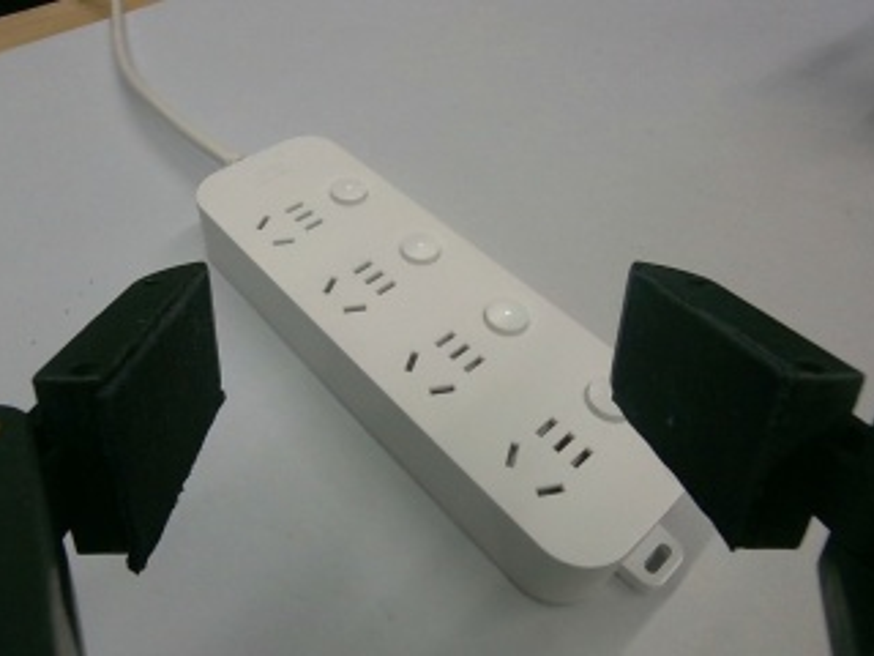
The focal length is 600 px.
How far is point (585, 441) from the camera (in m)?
0.17
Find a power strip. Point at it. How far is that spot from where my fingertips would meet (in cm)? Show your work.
Where the fingertips would meet: at (430, 338), depth ≈ 11.2 cm
Power strip: at (468, 373), depth ≈ 18.7 cm
Forward = object depth − fingertip depth = 18.7 − 11.2 = 7.5 cm
Right of the fingertips ≈ 1.9 cm
Down from the fingertips ≈ 1.2 cm
Distance = √(forward² + right² + down²) = √(7.5² + 1.9² + 1.2²) = 7.8 cm
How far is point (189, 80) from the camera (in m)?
0.36
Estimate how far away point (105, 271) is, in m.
0.26
